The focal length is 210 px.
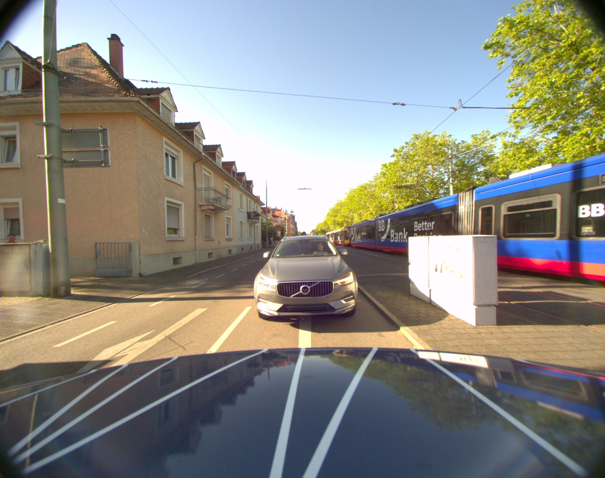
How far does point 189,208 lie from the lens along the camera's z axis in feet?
44.0

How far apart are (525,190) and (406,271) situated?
4679 mm

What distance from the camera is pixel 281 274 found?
3.93 metres

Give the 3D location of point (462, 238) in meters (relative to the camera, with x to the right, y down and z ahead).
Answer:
(6.62, -0.13, 8.86)

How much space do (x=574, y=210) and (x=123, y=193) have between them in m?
15.2

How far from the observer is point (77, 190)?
30.1ft

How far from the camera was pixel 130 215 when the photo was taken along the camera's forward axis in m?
9.21

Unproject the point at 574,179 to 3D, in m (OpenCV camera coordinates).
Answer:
(6.93, -1.57, 5.44)

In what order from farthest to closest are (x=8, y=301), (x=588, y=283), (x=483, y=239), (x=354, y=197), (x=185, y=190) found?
(x=354, y=197) > (x=185, y=190) > (x=483, y=239) > (x=8, y=301) > (x=588, y=283)

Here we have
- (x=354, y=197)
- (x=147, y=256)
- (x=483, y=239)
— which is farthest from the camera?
(x=354, y=197)

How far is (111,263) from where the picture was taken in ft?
30.2

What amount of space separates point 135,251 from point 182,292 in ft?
12.3

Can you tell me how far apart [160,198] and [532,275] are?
1517cm

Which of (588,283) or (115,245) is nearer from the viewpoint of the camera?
(588,283)

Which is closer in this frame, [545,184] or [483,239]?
[545,184]

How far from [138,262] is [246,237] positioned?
55.4ft

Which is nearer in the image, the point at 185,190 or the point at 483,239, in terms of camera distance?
the point at 483,239

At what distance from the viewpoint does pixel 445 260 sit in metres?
3.82

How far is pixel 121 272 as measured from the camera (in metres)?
9.08

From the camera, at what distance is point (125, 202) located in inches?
362

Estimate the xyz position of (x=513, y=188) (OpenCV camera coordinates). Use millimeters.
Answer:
(6832, -1709, 6909)

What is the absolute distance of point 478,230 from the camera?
8216 mm

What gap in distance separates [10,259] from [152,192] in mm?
5284
